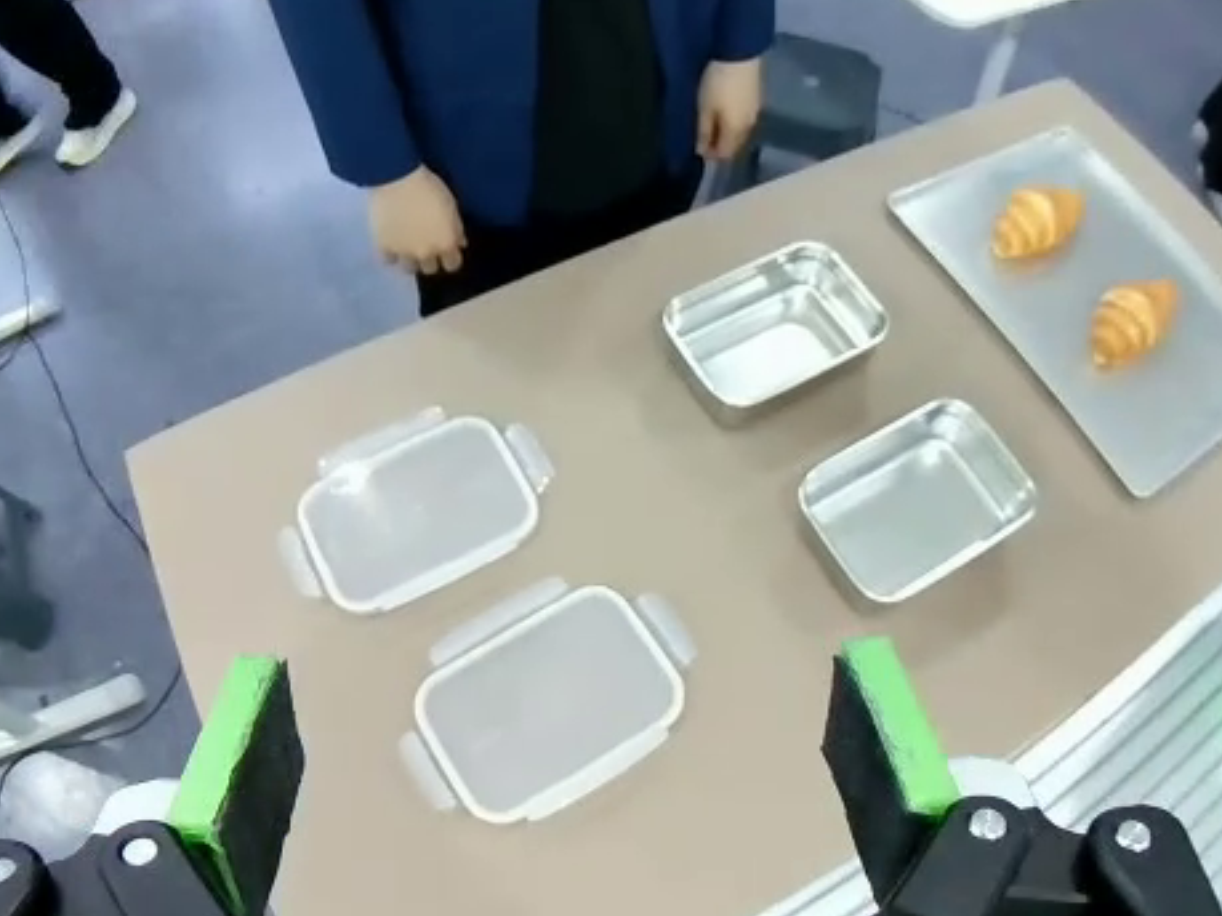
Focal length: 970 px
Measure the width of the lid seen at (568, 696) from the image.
20 cm
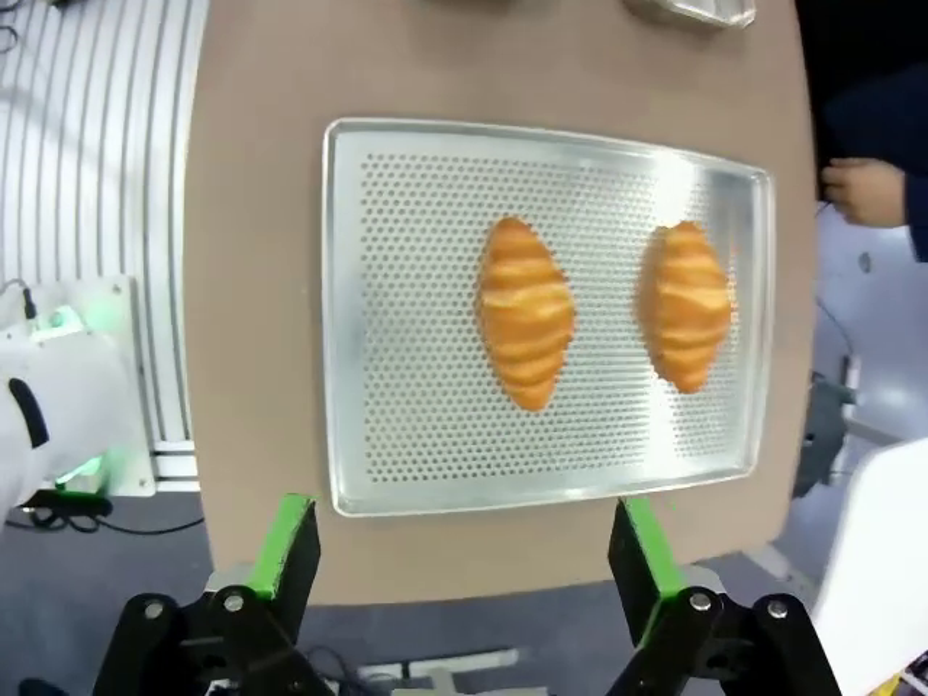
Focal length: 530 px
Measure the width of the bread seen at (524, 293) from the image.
7 cm
